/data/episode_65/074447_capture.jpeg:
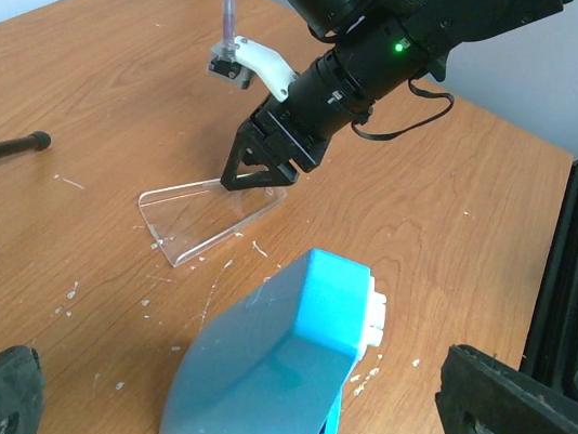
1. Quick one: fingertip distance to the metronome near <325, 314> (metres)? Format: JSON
{"result_m": 0.061}
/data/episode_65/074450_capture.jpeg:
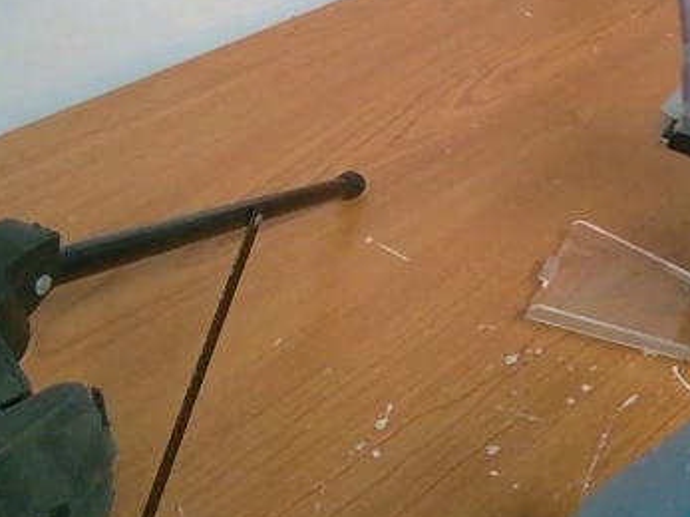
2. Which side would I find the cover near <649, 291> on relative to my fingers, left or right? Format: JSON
{"result": "right"}
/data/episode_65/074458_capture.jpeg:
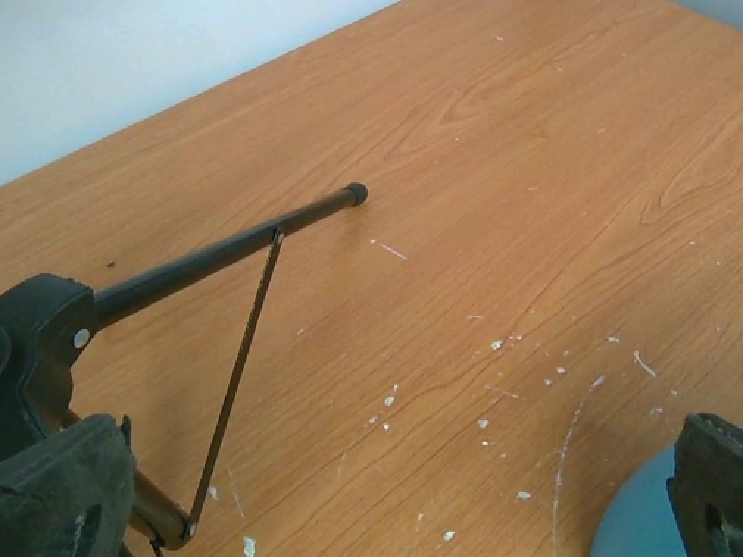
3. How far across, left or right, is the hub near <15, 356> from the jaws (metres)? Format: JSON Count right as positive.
{"right_m": -0.112}
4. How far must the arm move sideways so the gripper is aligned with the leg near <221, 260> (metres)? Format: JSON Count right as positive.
{"right_m": -0.083}
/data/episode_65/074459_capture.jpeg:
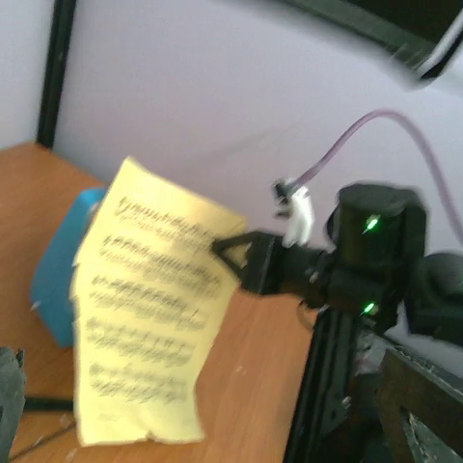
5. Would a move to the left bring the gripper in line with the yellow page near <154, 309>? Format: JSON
{"result": true}
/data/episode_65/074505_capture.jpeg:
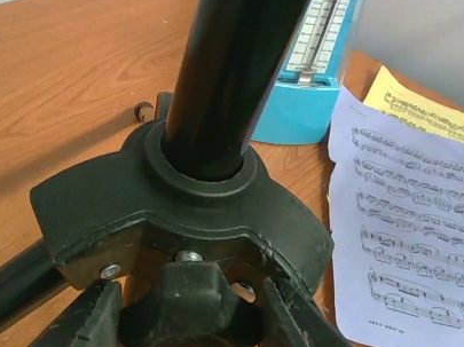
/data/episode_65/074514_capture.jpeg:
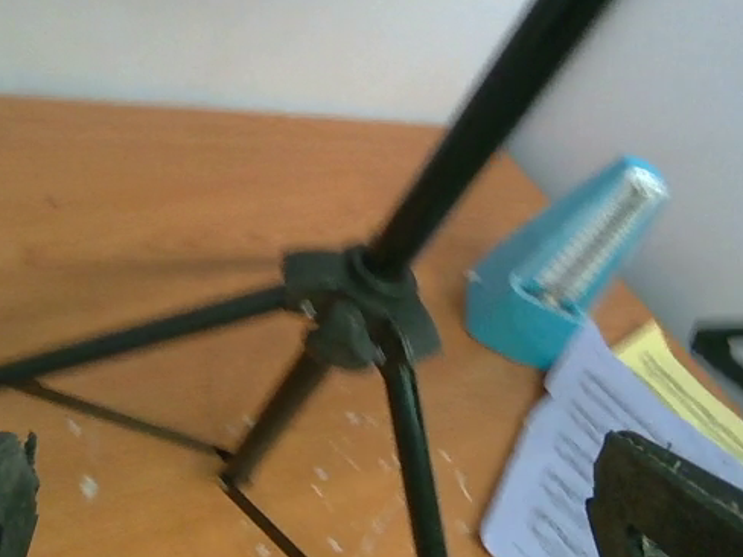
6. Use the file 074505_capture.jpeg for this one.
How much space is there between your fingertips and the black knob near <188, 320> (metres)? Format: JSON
{"result_m": 0.017}
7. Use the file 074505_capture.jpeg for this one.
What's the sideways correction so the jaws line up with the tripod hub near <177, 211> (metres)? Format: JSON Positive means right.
{"right_m": -0.003}
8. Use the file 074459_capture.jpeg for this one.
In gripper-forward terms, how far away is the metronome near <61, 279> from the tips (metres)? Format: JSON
{"result_m": 0.325}
